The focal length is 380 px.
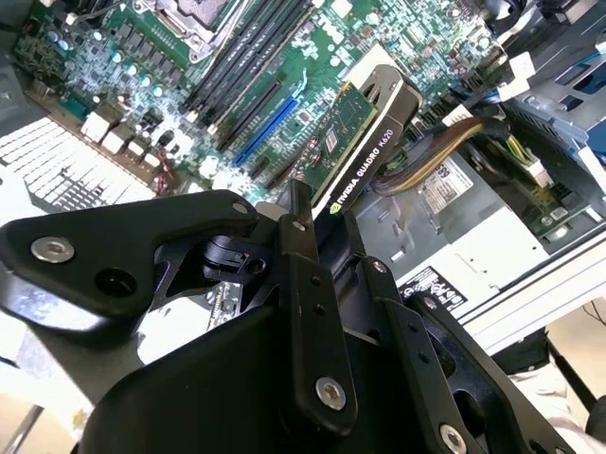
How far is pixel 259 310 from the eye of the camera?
0.083 metres

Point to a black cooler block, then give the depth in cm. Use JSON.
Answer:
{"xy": [386, 130], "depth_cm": 13.5}

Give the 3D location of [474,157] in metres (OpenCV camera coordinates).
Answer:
(0.138, -0.055, 0.298)

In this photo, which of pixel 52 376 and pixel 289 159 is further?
pixel 289 159

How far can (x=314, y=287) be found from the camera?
0.293ft

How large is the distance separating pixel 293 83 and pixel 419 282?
0.677ft

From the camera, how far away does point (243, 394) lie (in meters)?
0.064

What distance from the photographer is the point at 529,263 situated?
0.271 meters

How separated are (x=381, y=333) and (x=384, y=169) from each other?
0.264 m

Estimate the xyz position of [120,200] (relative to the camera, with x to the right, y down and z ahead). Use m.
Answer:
(-0.155, -0.022, 0.319)

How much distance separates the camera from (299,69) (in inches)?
13.15

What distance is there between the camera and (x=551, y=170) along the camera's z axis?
11.98 inches

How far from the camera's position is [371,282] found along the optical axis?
11.2 centimetres

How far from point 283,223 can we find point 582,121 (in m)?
0.230

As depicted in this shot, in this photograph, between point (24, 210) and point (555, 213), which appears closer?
point (24, 210)

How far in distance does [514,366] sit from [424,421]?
3.265 feet

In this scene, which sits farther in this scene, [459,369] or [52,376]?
[459,369]

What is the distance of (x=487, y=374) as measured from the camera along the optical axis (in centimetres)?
9.3
